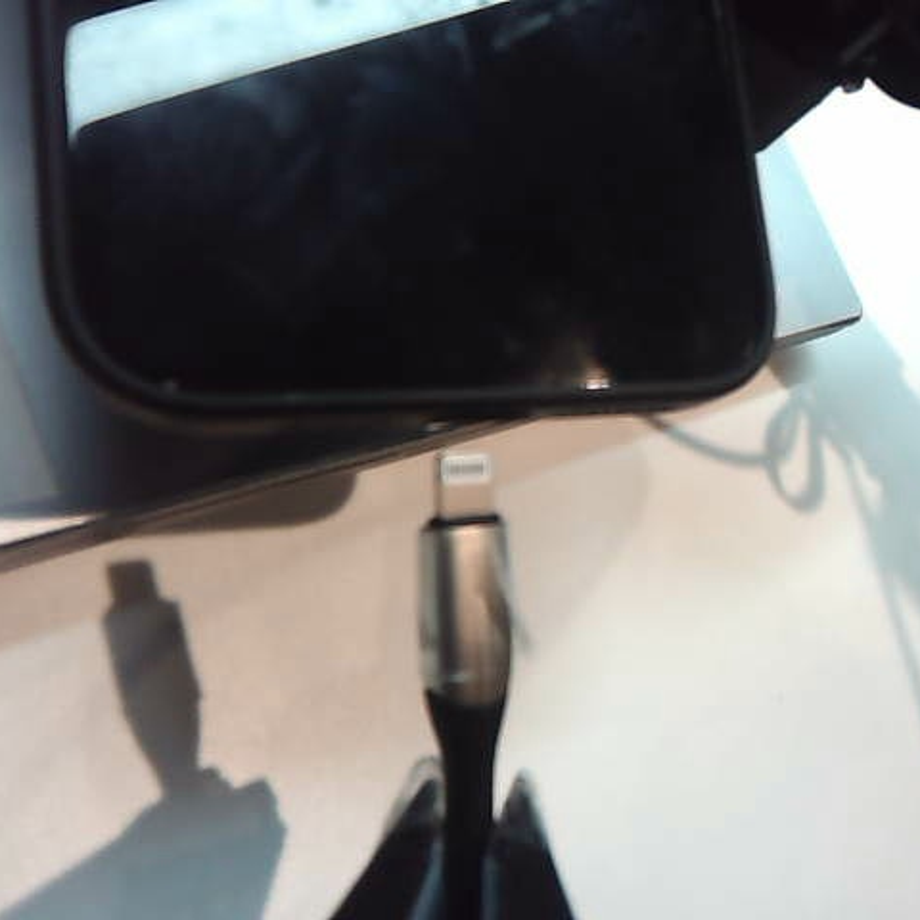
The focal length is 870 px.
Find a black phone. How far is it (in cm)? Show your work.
Position in the image: (453, 209)
Edges: (43, 208), (759, 208)
Apparent size = 759 - 43 = 716 px
True size ≈ 7.9 cm
Depth = focal length · true size / apparent size = 870 · 7.9 / 716 = 9.6 cm
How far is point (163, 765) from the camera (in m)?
0.133
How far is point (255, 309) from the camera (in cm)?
8.4
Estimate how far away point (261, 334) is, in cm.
8.4
